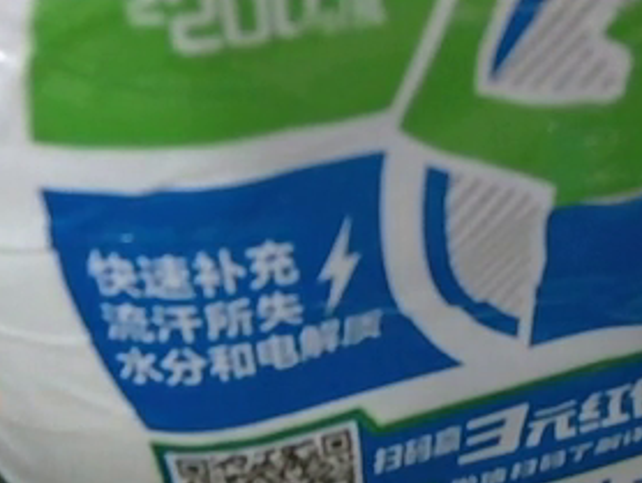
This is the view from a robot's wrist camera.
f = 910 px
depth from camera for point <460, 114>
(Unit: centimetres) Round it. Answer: Roughly 5cm.
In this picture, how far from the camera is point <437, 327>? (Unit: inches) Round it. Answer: I'd say 2in.
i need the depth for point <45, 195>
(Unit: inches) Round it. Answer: Roughly 2in from the viewpoint.
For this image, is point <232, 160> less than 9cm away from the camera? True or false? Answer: True.
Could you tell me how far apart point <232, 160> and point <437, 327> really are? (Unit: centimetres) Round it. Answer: 2cm
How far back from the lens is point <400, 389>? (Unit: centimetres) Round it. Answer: It's 6cm away.
